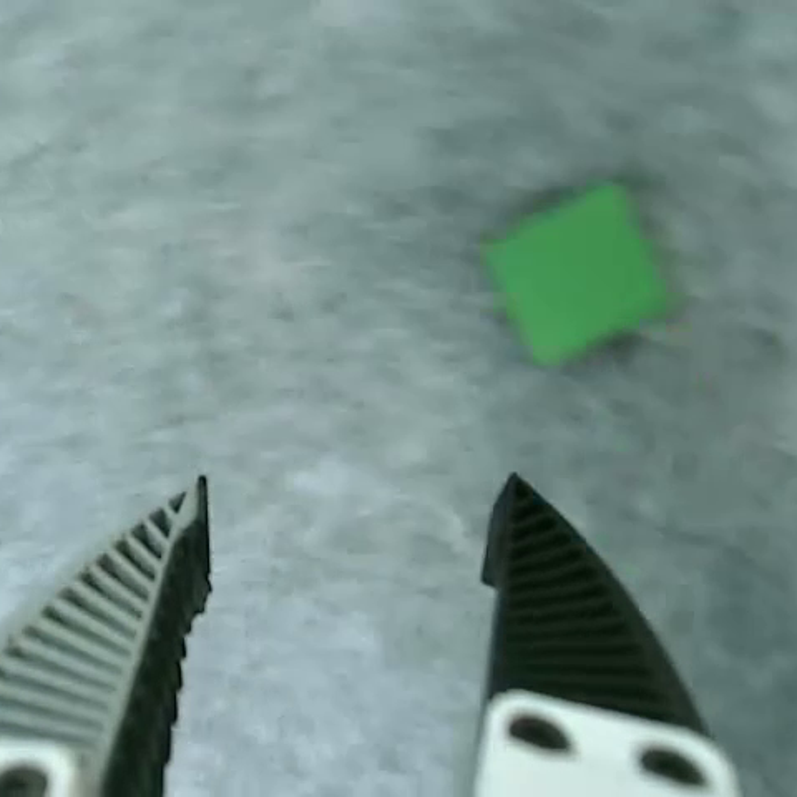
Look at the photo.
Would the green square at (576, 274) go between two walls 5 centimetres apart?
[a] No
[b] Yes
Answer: b
